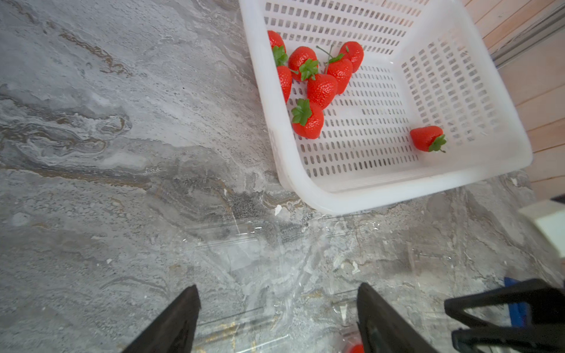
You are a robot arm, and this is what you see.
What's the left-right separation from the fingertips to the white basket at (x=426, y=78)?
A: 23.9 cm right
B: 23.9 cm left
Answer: A
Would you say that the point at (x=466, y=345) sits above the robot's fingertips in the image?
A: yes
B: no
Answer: B
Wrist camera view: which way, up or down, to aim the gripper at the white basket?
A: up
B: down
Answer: A
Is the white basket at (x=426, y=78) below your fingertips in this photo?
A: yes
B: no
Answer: B
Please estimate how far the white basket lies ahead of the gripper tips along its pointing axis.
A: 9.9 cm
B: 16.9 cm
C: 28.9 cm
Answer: C
